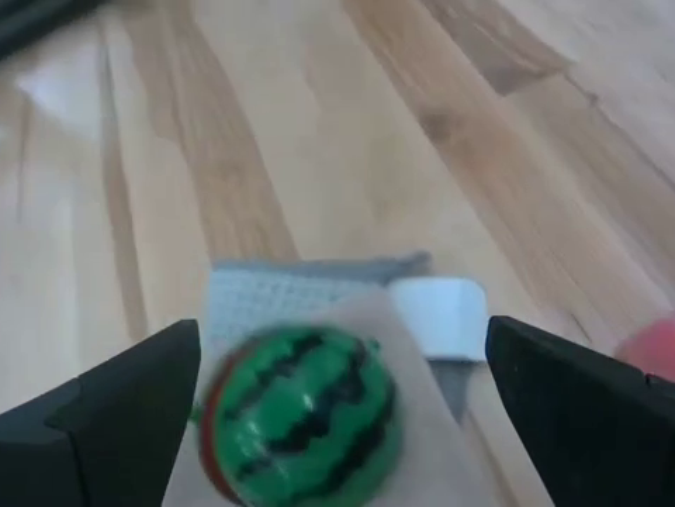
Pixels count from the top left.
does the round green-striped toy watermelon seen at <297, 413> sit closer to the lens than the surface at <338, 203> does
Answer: yep
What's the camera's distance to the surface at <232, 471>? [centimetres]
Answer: Approximately 12.3 cm.
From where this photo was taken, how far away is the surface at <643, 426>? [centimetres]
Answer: It's 6.7 cm away.
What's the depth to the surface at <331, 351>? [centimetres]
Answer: Its depth is about 13.2 cm.
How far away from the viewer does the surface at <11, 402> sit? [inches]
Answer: 9.3 in or so.
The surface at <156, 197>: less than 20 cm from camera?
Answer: nope
